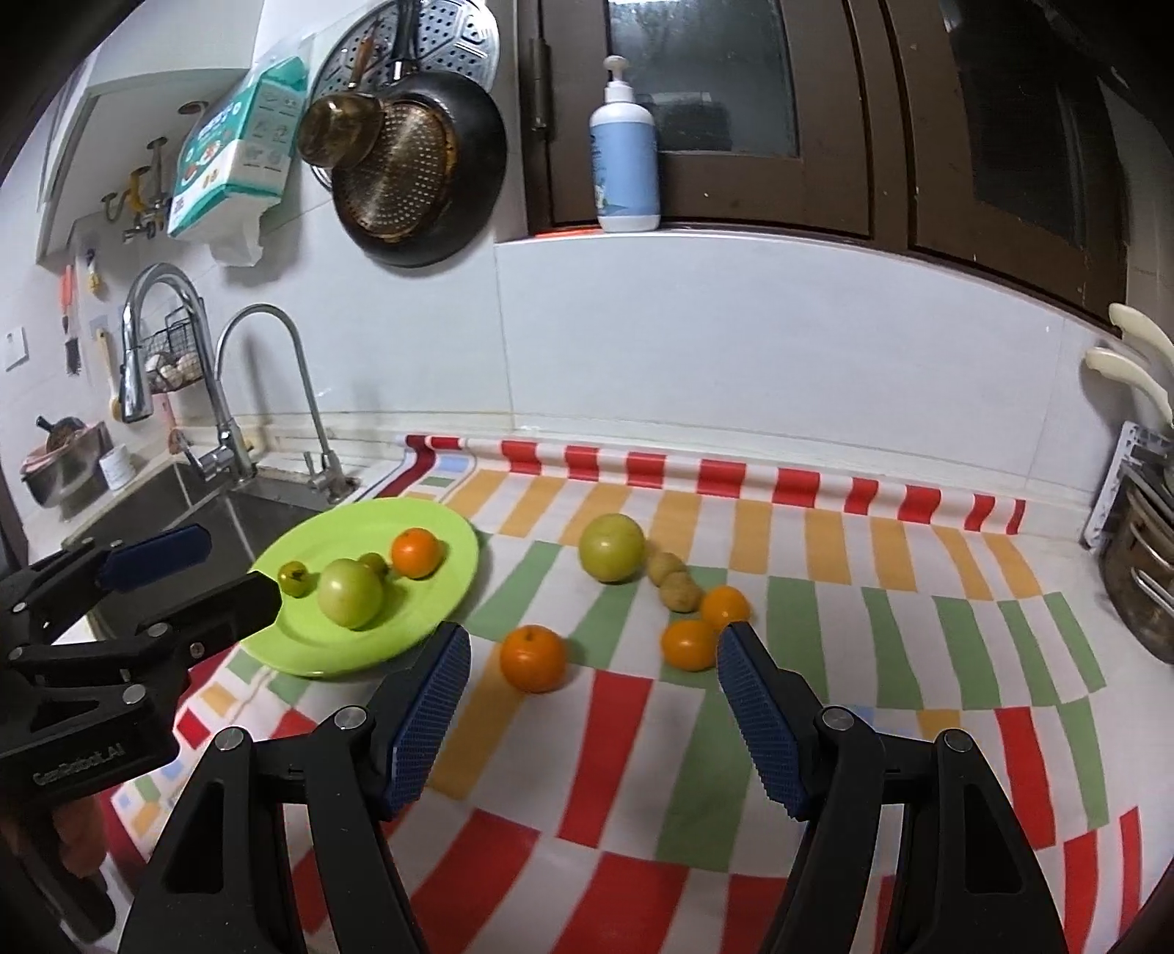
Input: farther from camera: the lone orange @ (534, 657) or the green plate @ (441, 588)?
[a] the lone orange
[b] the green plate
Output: b
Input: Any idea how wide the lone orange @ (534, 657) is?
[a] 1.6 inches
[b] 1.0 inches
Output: a
